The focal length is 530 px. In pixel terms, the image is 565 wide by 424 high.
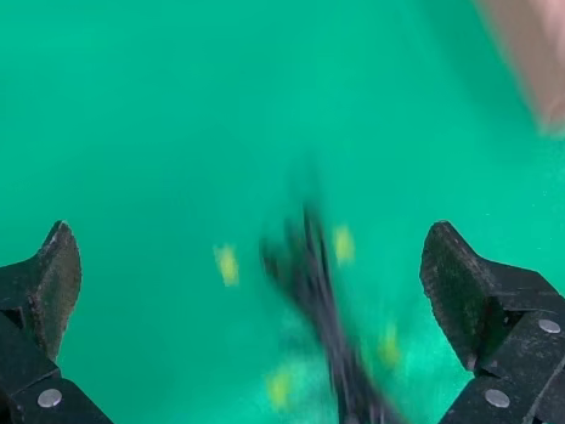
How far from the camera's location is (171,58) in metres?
0.307

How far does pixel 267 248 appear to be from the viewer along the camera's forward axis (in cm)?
29.0

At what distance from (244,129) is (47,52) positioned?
0.121m

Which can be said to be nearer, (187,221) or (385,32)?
(187,221)

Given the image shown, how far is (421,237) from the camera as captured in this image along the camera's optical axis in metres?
0.318

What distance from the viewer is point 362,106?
0.332m

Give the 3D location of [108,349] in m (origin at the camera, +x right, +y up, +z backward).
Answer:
(-0.085, -0.067, -0.251)

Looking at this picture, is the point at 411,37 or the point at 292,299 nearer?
the point at 292,299

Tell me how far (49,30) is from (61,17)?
0.038 ft

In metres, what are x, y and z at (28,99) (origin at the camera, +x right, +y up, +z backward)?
(-0.140, 0.063, -0.276)

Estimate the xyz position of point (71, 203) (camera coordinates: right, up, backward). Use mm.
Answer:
(-111, 4, -266)

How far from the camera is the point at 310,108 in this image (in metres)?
0.322

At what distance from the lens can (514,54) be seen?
14.64 inches

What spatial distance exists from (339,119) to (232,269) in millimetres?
114

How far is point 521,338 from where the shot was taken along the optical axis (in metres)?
0.100

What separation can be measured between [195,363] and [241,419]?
0.115 ft

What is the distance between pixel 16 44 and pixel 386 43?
9.02 inches

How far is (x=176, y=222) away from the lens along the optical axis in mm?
280

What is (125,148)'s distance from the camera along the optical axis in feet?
0.928

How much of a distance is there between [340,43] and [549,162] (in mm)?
149

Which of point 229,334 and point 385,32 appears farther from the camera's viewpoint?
point 385,32
